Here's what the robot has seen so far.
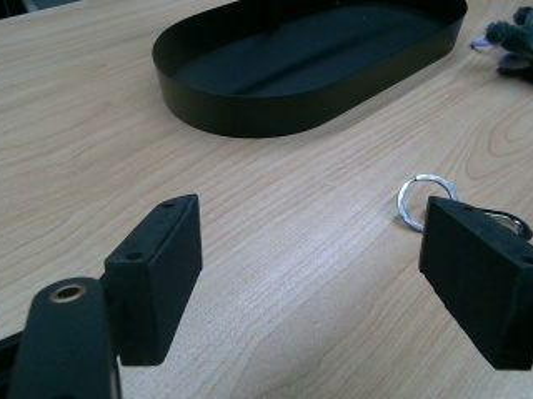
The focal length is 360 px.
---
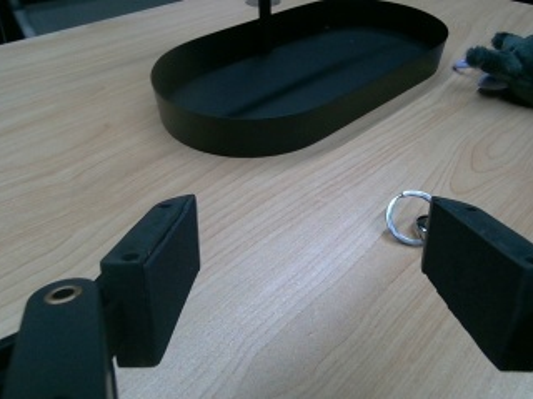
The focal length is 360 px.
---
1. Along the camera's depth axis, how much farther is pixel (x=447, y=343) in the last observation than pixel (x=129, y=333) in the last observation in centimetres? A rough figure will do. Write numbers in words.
eight centimetres
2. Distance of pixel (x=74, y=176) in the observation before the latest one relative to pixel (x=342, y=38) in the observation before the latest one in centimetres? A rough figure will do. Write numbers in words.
twenty-six centimetres
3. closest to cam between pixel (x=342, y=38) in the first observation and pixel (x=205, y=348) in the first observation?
pixel (x=205, y=348) in the first observation
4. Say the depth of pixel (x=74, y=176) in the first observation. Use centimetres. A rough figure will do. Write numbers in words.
twenty-two centimetres
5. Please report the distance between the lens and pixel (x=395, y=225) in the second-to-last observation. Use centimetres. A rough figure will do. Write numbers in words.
eighteen centimetres
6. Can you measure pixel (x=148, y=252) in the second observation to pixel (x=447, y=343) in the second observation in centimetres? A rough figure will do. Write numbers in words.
fourteen centimetres
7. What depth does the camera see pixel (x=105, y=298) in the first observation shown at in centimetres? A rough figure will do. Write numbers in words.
seven centimetres
